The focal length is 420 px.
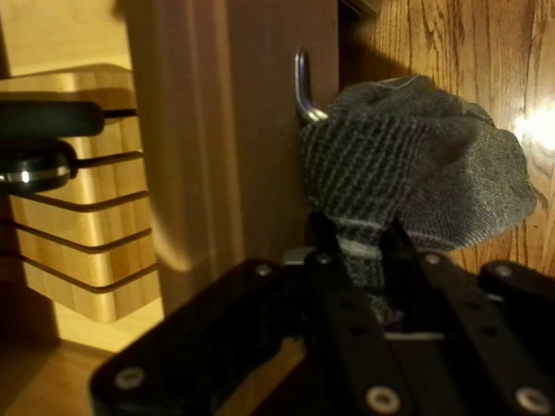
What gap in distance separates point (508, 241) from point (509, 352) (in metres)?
0.93

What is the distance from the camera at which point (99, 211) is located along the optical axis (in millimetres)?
215

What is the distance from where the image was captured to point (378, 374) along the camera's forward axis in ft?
0.24

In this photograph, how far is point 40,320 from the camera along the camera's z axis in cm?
32.9

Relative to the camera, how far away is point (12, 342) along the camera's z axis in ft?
1.07

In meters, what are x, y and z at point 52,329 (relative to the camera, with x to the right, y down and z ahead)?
(-0.173, 0.093, 0.326)

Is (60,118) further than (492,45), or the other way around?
(492,45)

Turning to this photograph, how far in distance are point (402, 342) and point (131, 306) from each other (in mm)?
183

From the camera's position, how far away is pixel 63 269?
9.24 inches

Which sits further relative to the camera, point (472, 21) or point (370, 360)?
point (472, 21)

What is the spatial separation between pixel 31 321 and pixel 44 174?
7.51 inches

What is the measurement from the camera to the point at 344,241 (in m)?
0.17

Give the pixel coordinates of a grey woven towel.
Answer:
(409,168)

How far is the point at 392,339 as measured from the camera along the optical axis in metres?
0.10

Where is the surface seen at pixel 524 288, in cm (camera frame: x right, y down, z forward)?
(6.5, 2.1, 11.2)

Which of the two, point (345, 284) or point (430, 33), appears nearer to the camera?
point (345, 284)

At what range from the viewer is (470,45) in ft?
2.75
